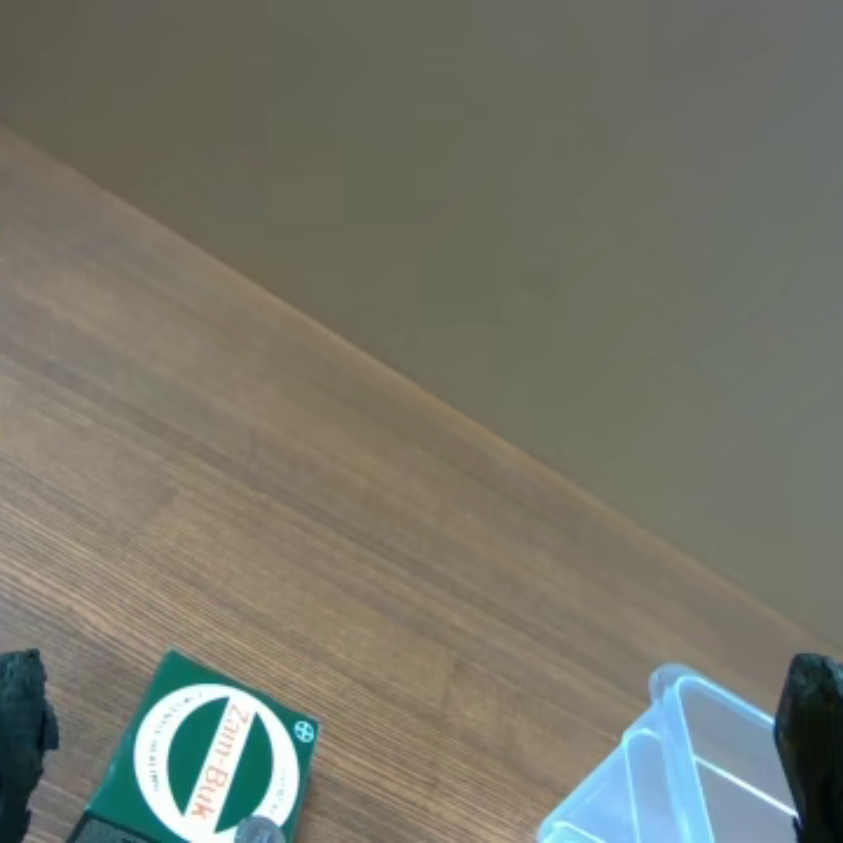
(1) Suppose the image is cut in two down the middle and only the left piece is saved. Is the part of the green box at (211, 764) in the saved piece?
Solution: Yes.
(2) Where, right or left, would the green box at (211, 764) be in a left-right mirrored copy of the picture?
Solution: Right.
